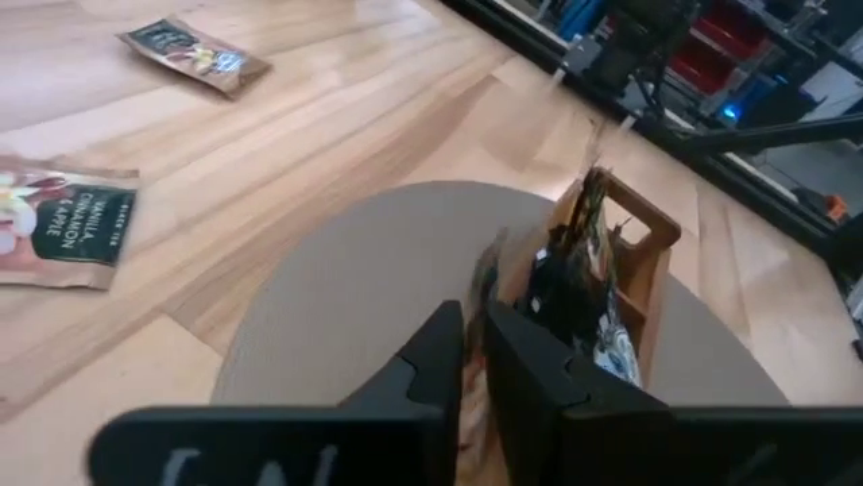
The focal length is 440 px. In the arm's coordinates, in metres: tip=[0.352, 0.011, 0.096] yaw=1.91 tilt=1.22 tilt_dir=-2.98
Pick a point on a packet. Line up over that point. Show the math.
Packet: pixel (68, 204)
Going straight down, the gripper lands at: (351, 465)
Gap right in the picture ≈ -0.141 m
Gap up in the picture ≈ 0.081 m
Picture right, in the arm's axes = (cos(yaw), sin(yaw)) = (cos(1.91), sin(1.91)) = (-0.333, 0.943)
Picture up, in the arm's axes = (-sin(yaw), cos(yaw)) = (-0.943, -0.333)
Move = gap right × picture right + gap up × picture up = -0.141 × (-0.333, 0.943) + 0.081 × (-0.943, -0.333) = (-0.029, -0.160) m
New position = tip + move = (0.352, 0.011) + (-0.029, -0.160) = (0.323, -0.149) m
Length of the move = √((-0.029)² + (-0.160)²) = 0.163 m
Lined up to begin with (within 0.02 m)? 0.163 ≥ 0.02, so no
